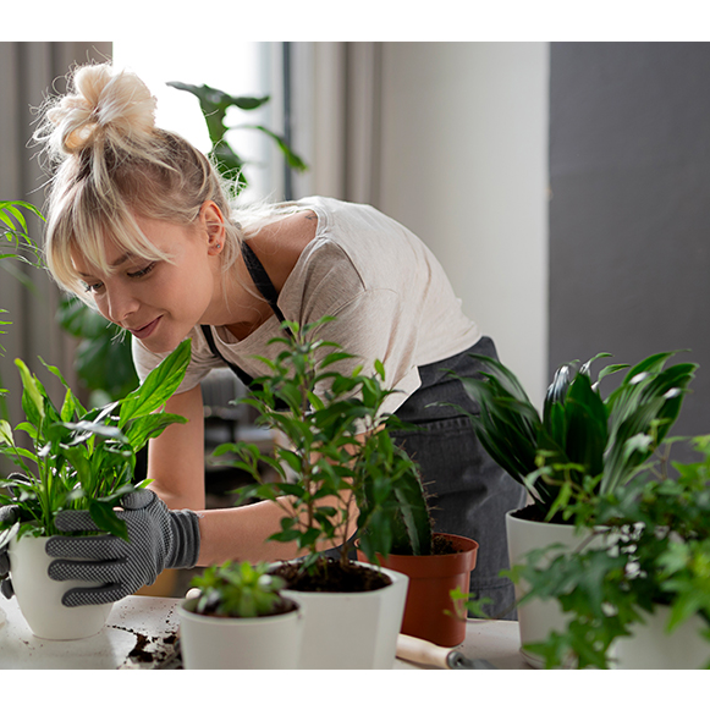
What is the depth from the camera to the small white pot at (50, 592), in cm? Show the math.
Edges: (7, 550), (101, 631)
True size across the line of sight ≈ 11.2 cm
Size in the image = √((101 − 7)² + (631 − 550)²) = 124 px
Focal length ≈ 780 px
Depth = focal length × true size / size in the image = 780 × 11.2 / 124 = 70.5 cm
